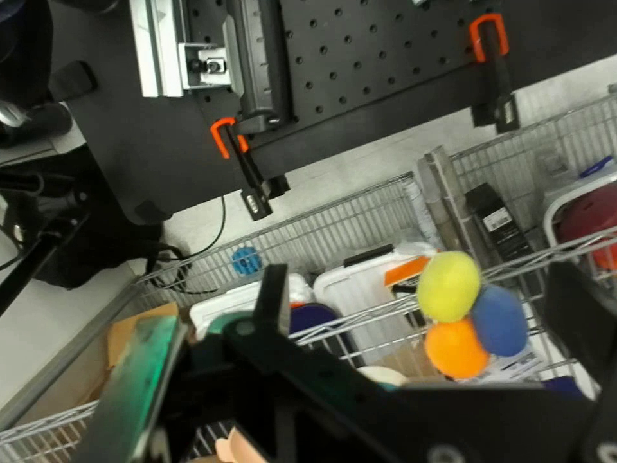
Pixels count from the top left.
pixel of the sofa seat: Not in this picture
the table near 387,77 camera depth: 0.457 m
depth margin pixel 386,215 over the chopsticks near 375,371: Not in view
